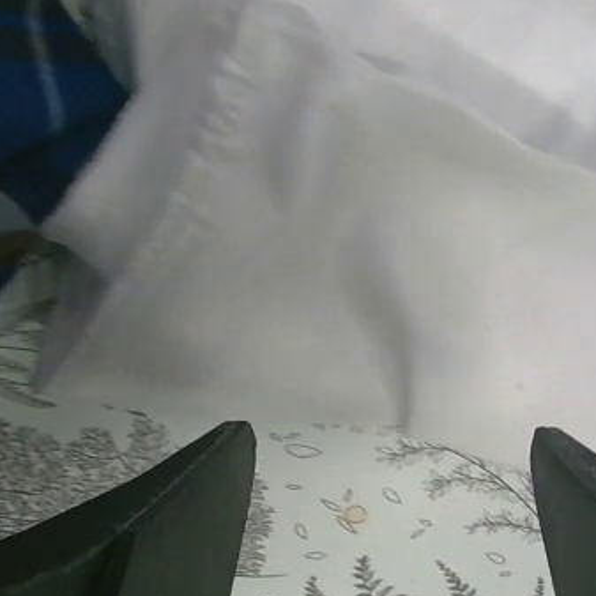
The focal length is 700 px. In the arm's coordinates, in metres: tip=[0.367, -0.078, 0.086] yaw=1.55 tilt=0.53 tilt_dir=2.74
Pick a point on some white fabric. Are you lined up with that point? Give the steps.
White fabric: at (361, 257)
Spot straight below the gripper: (345, 334)
Error right in the picture ~ 0.006 m
Error up in the picture ~ 0.023 m
Picture right, in the arm's axes = (cos(yaw), sin(yaw)) = (cos(1.55), sin(1.55)) = (0.021, 1.000)
Picture up, in the arm's axes = (-sin(yaw), cos(yaw)) = (-1.000, 0.021)
Move = error right * picture right + error up * picture up = 0.006 * (0.021, 1.000) + 0.023 * (-1.000, 0.021) = (-0.023, 0.006) m
Target = tip + move = (0.367, -0.078) + (-0.023, 0.006) = (0.344, -0.072) m
Length of the move = sqrt((-0.023)**2 + 0.006**2) = 0.024 m
Lined up (within 0.02 m)? 0.024 >= 0.02, so no
